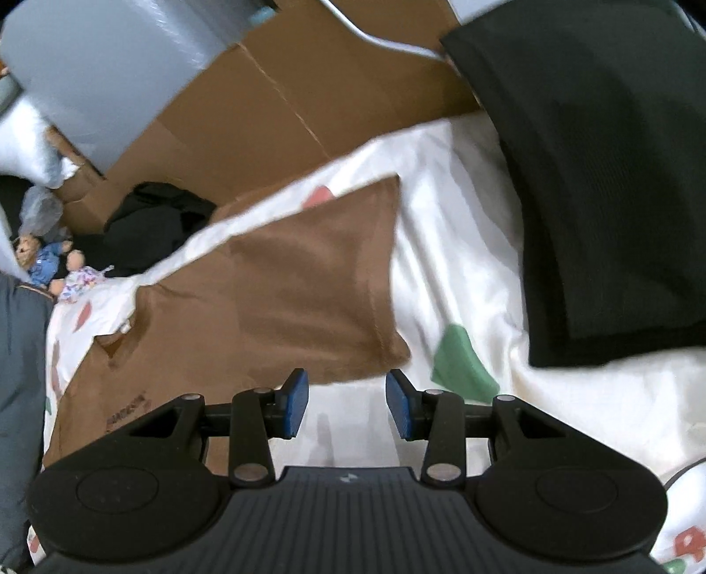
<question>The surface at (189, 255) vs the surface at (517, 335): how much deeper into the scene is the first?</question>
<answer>About 28.9 cm.</answer>
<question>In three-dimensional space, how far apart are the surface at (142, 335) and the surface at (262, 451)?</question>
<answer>About 44.8 cm.</answer>
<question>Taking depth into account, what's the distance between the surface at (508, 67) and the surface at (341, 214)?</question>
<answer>About 19.3 cm.</answer>
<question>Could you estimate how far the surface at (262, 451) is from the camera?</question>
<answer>About 6.4 cm.</answer>
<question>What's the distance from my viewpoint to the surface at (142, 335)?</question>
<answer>About 40.9 cm.</answer>
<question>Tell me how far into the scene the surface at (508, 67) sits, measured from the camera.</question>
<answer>About 14.3 cm.</answer>
